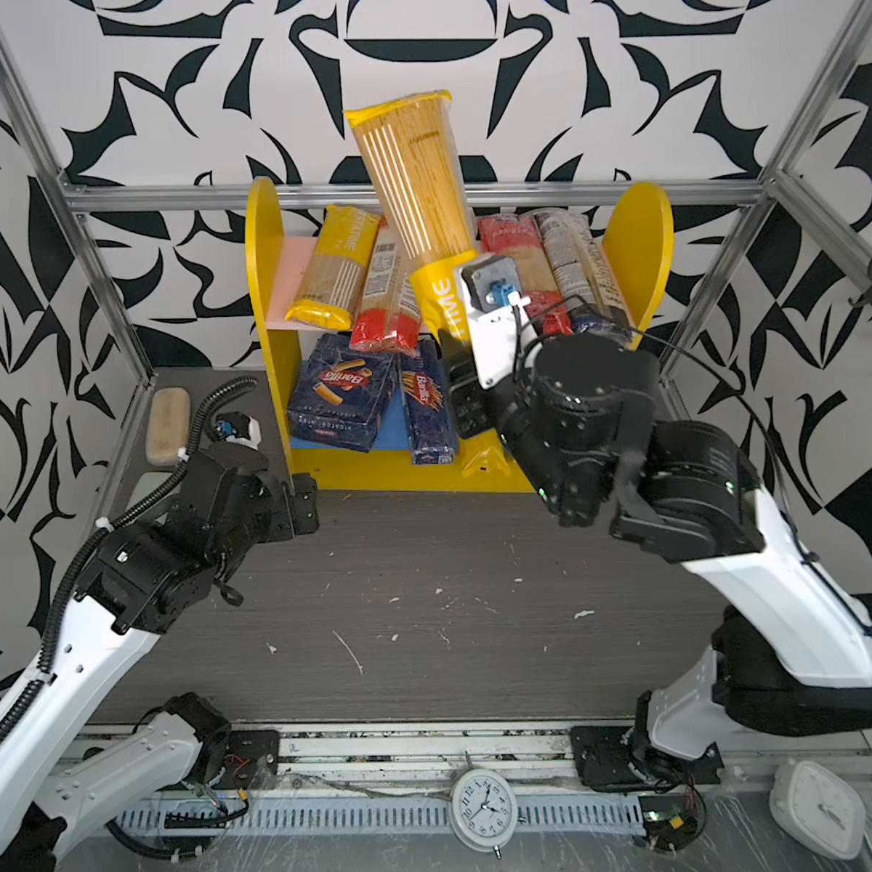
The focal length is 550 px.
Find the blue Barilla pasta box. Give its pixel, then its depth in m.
(338, 392), 0.913 m
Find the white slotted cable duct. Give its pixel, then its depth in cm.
(397, 816), 71.2 cm
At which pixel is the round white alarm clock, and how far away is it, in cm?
(483, 810), 68.3 cm
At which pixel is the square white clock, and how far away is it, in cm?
(826, 817), 68.3 cm
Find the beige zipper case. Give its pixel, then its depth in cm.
(167, 416), 109.4 cm
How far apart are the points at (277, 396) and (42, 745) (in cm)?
52.4
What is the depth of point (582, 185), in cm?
95.2
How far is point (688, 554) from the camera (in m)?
0.332
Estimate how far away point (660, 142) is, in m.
0.901
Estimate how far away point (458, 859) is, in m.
0.683
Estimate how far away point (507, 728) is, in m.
0.783
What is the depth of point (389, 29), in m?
0.780
